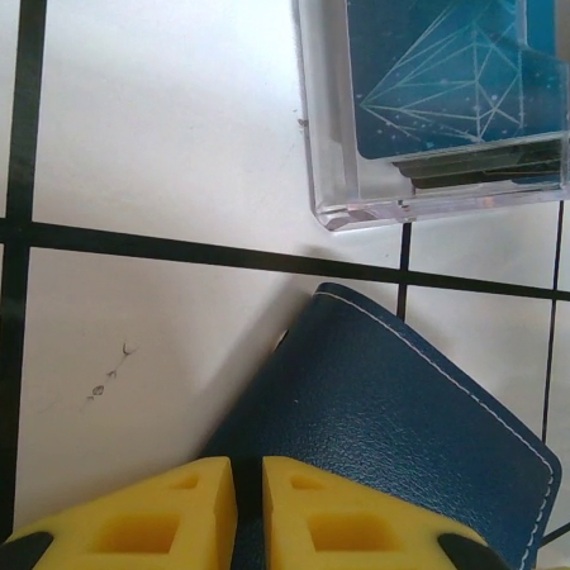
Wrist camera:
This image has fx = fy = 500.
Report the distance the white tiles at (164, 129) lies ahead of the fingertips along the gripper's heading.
27 millimetres.
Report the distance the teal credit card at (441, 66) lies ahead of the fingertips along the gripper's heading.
41 millimetres.
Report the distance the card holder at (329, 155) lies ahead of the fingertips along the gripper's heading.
51 millimetres.
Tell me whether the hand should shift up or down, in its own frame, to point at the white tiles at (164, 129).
Up.
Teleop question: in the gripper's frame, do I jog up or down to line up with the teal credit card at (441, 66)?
Up.
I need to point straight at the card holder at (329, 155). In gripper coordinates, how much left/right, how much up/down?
20 millimetres to the right, then 50 millimetres up.
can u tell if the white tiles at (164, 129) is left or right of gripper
Left.
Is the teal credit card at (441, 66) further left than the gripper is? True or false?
False.
